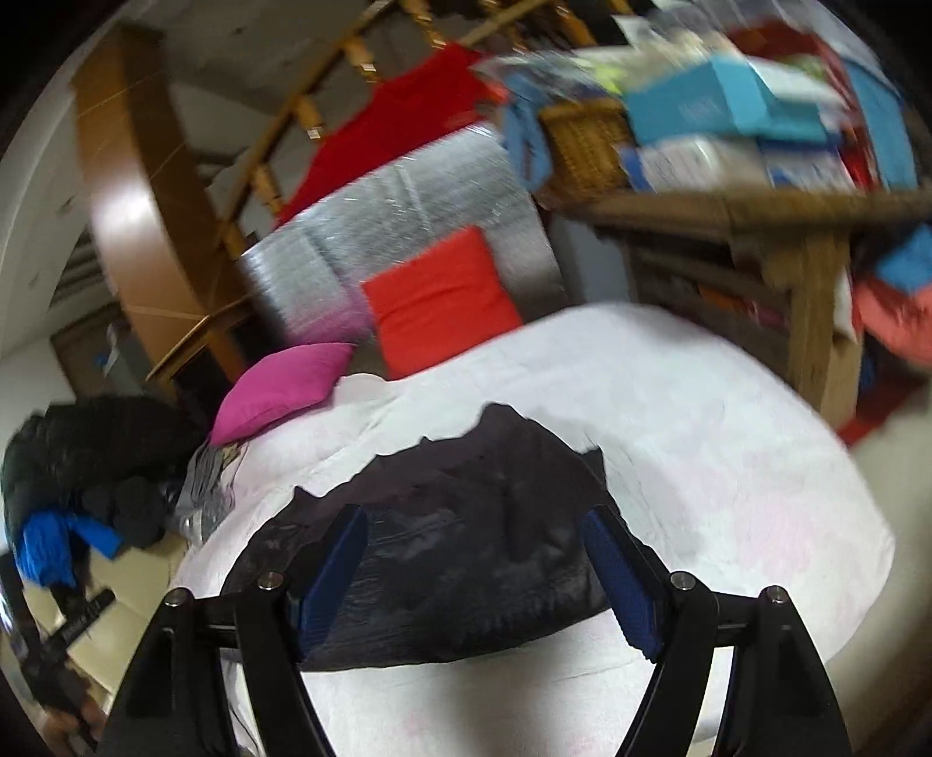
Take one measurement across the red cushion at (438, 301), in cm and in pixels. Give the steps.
Physical size ≈ 38.2 cm
Edges: (377, 329), (497, 275)
Size in pixels = √((497 − 377)² + (329 − 275)²) = 132 px
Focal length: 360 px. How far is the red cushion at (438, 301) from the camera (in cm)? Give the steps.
Depth = focal length × physical size ÷ size in pixels = 360 × 38.2 ÷ 132 = 104.2 cm
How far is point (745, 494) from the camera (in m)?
0.273
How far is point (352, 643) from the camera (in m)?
0.257
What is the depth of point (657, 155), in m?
0.396
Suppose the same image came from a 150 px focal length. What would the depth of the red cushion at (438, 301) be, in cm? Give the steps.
Depth = focal length × physical size ÷ size in pixels = 150 × 38.2 ÷ 132 = 43.4 cm
